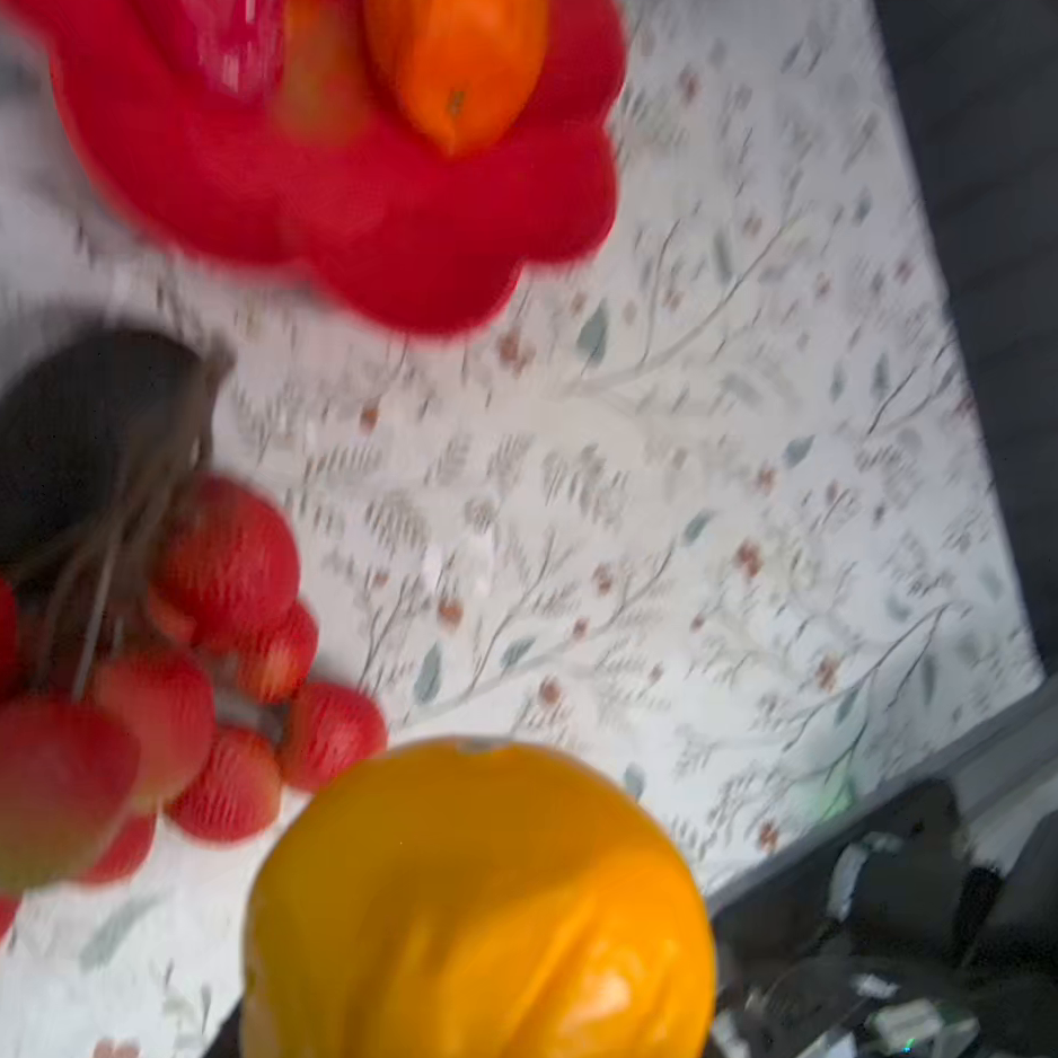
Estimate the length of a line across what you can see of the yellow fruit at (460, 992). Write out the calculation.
Actual span ≈ 4.2 cm
Endpoints: (244, 992), (716, 992)
Span in the image = 716 - 244 = 472 px
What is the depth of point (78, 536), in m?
0.202
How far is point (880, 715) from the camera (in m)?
0.432
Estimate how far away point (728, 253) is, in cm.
42.1
